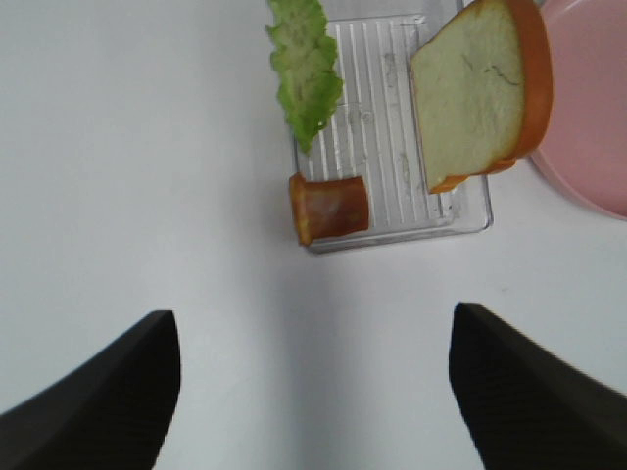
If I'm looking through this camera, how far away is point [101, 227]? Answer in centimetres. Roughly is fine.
~35 centimetres.
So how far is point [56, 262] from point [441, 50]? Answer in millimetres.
~308 millimetres.
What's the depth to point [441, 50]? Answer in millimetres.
~336 millimetres.
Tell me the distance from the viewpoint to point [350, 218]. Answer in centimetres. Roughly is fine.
~37 centimetres.
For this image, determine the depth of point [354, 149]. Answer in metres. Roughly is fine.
~0.38 metres.
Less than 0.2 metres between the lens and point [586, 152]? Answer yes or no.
No.
